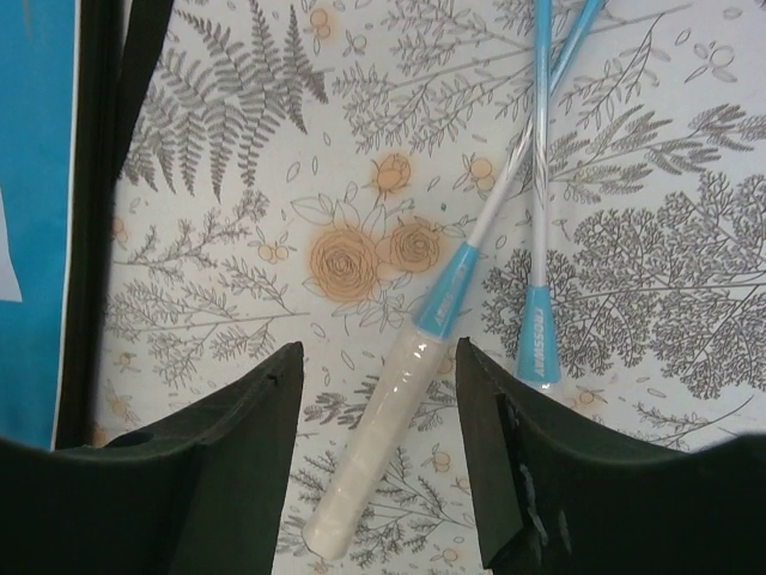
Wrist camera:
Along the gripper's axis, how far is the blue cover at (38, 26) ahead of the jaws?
I'd say 19.7 cm.
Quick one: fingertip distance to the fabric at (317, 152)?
Roughly 14.0 cm.
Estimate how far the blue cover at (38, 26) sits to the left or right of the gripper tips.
Estimate: 19.1 cm to the left.
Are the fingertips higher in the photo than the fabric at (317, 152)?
No.
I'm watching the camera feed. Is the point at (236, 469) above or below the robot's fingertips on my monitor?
The point at (236, 469) appears below the robot's fingertips in the picture.
